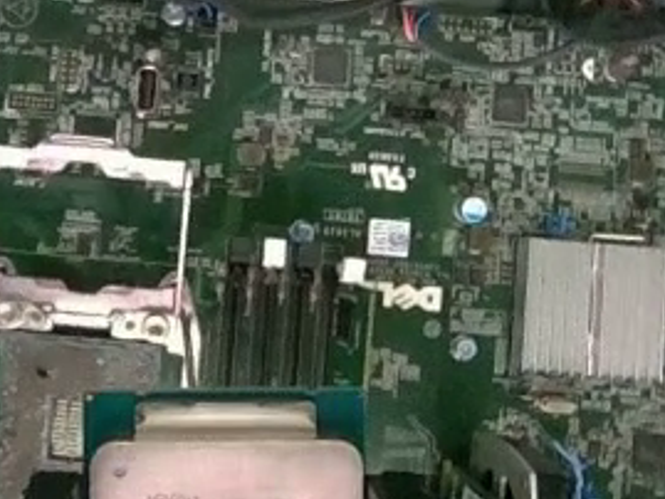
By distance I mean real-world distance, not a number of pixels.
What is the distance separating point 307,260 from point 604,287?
93 mm

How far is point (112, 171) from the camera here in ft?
1.002

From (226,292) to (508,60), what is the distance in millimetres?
117

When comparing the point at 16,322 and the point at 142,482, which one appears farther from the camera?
the point at 16,322

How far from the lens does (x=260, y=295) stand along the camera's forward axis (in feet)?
1.017

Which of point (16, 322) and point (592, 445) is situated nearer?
point (16, 322)

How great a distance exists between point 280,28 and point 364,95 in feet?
0.116

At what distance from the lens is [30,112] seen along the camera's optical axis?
0.988 feet

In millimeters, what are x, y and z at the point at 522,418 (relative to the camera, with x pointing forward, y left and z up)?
(330, -58, -52)

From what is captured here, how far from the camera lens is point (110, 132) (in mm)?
306

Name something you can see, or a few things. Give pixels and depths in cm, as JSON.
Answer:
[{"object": "silver heatsink", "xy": [594, 305], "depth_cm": 32.3}, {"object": "cpu cover", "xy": [90, 159], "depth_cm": 30.3}]

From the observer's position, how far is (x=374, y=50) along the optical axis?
31.7 cm

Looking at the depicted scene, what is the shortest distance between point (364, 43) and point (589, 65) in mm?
73

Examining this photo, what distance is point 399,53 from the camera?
318 millimetres

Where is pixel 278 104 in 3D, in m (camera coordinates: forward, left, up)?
(0.313, 0.018, 0.046)

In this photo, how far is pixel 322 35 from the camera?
0.314m

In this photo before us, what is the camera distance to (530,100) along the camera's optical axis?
325 millimetres
